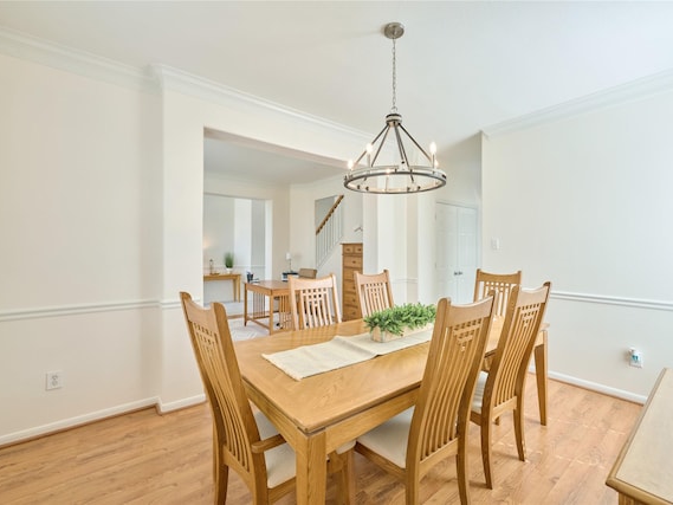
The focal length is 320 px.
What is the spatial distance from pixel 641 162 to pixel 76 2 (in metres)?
3.93

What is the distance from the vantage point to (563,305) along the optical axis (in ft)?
9.36

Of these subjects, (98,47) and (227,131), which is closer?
(98,47)

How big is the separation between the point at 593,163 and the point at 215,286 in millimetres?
6626

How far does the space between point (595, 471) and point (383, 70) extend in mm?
2813

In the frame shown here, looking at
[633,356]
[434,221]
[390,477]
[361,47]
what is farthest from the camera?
[434,221]

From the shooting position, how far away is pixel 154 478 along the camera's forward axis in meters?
1.74

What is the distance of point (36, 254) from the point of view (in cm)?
215

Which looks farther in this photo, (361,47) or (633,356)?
(633,356)

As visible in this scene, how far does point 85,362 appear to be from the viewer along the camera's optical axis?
2.31m

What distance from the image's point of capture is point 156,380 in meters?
2.54

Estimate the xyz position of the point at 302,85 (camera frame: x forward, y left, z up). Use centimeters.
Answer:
(255, 27, 133)

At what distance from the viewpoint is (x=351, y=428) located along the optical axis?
1091 millimetres

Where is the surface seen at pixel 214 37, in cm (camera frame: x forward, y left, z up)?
(202, 75, 134)

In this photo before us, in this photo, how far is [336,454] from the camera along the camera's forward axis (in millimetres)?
1260

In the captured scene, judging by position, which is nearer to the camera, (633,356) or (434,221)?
(633,356)

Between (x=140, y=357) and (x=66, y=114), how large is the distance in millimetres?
1781

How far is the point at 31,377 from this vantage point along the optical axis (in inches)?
84.5

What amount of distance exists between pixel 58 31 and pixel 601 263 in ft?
14.0

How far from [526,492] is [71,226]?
3154 mm

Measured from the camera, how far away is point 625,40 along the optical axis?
75.7 inches

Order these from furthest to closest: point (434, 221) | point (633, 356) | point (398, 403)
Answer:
1. point (434, 221)
2. point (633, 356)
3. point (398, 403)

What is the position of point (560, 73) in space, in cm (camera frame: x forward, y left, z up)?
(230, -167, 133)
